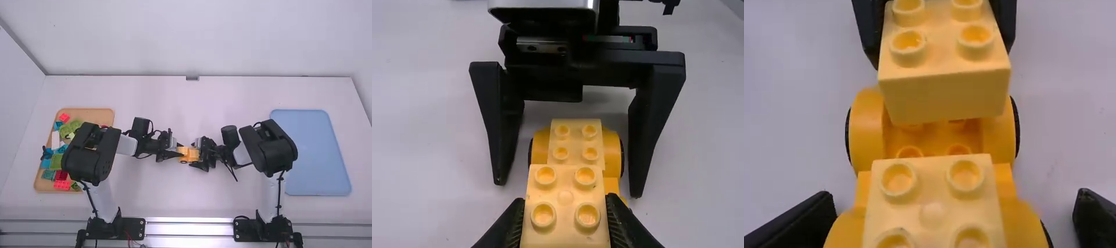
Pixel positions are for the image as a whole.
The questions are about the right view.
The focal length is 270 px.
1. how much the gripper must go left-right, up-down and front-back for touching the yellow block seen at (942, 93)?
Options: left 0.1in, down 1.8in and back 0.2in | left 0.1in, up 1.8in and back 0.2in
left 0.1in, up 1.8in and back 0.2in
